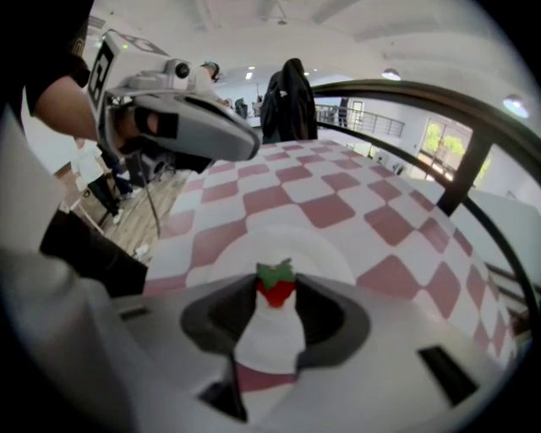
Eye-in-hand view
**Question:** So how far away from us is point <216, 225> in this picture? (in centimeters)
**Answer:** 21

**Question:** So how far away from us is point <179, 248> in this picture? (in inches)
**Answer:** 7

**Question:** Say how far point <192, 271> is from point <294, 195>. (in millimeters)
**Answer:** 217

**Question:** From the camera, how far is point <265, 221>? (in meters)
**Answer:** 0.21

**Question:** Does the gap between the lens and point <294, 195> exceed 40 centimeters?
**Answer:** No.

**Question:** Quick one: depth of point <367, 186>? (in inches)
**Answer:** 10

